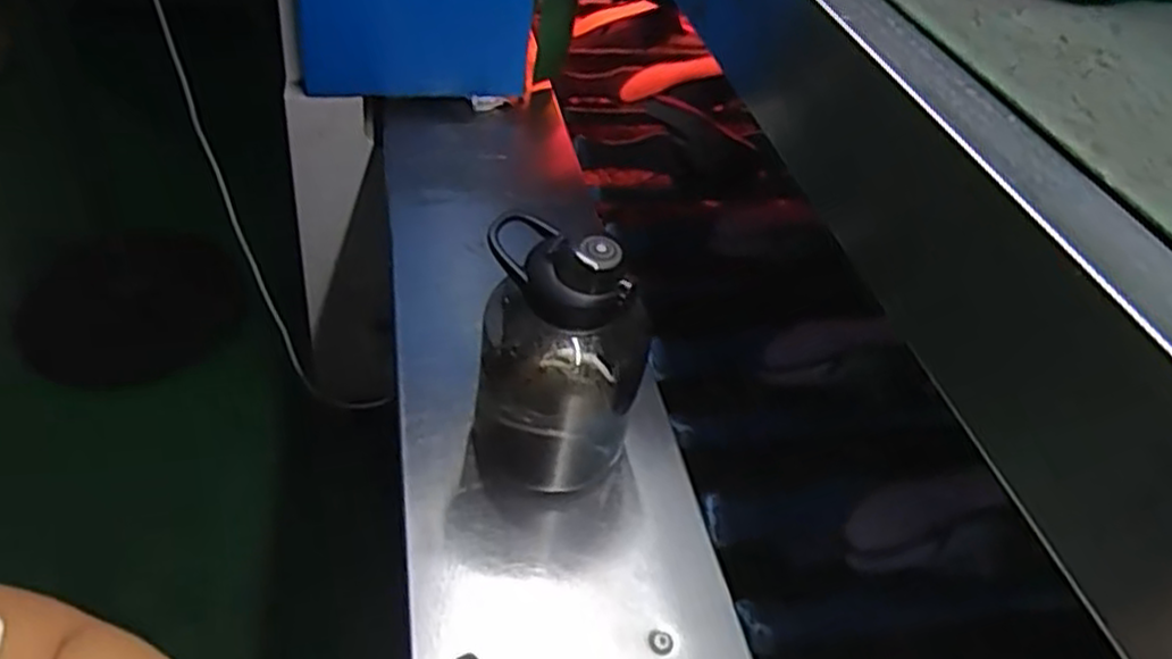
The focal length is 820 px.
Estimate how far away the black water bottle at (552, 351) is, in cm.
62.8
